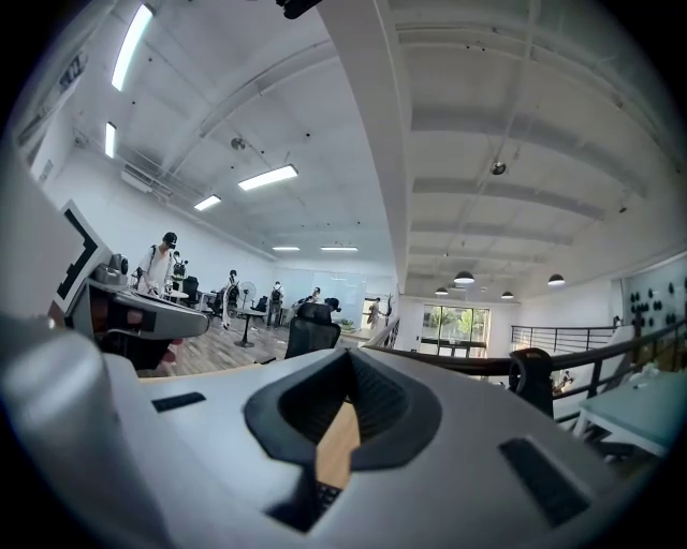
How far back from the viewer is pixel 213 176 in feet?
9.93

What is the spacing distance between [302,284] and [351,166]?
14.732 ft

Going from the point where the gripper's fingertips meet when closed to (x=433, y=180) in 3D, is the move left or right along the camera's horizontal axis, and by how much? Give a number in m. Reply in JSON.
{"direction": "right", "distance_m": 1.635}

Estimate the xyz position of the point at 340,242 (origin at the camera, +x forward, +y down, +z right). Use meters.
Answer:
(5.737, -0.980, -0.279)

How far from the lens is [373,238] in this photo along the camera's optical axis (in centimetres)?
554.8

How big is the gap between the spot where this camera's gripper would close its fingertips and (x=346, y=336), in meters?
2.39

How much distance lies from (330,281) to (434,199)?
4.19m

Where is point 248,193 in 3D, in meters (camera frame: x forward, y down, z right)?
(3.798, -2.115, -2.760)

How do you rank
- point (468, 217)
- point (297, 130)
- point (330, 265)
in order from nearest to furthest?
point (297, 130) → point (468, 217) → point (330, 265)

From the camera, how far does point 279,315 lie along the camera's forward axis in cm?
533.6

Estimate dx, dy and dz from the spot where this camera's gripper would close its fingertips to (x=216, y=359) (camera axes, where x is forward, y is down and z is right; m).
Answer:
(1.776, 1.329, -2.026)

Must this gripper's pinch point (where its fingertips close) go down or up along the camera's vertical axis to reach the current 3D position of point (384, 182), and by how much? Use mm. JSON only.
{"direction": "up", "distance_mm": 731}

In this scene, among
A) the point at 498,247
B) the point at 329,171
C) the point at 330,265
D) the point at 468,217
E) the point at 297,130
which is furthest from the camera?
the point at 330,265

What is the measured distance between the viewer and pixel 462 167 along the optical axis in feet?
7.21

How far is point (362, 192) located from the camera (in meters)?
3.45

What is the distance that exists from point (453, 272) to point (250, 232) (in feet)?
26.57

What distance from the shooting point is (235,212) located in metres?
4.72

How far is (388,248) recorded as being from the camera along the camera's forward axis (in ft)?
18.21

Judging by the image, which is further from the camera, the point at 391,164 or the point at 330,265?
the point at 330,265

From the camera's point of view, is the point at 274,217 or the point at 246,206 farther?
the point at 274,217

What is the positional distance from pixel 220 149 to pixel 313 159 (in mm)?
1977

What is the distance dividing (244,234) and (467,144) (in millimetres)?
6570

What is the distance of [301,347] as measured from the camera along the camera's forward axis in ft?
4.64

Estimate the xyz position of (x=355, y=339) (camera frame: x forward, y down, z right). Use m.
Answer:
(2.237, 1.009, 0.105)

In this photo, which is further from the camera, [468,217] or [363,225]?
[363,225]

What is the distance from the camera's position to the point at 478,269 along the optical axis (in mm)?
5286

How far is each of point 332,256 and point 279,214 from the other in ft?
7.84
